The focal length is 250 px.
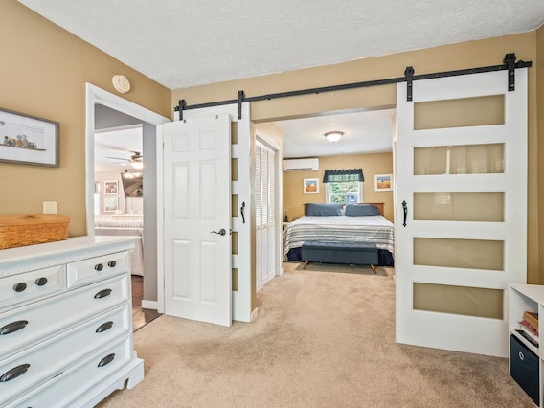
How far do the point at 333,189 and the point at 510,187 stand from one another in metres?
5.38

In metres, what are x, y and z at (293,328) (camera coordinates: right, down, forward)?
(0.21, 1.19, 2.44)

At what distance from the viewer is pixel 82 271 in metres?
1.42

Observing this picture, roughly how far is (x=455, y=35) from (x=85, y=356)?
325cm

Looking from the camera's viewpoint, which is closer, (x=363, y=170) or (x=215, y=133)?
(x=215, y=133)

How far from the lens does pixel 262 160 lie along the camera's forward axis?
3709mm

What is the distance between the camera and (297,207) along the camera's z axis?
7.48 meters

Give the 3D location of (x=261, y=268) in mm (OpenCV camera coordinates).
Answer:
(-140, 922, 3632)

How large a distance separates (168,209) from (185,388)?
164cm

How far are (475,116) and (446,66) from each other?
46 cm

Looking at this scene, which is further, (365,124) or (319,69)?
(365,124)

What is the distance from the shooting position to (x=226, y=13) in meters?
1.68

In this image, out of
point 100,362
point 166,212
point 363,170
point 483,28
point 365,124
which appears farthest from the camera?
point 363,170

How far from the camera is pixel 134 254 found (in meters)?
4.08

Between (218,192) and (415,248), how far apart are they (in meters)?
1.84

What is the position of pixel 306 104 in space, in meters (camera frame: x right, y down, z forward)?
(0.32, -0.93, 2.37)

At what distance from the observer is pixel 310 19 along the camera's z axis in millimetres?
1739

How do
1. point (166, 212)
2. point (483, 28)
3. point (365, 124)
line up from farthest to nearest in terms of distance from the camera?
point (365, 124), point (166, 212), point (483, 28)

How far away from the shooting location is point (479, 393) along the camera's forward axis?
1.57m

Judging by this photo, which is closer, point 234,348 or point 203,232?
point 234,348

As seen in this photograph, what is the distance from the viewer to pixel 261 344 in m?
2.16

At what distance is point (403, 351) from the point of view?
201 centimetres

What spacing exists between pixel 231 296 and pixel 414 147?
7.09 ft
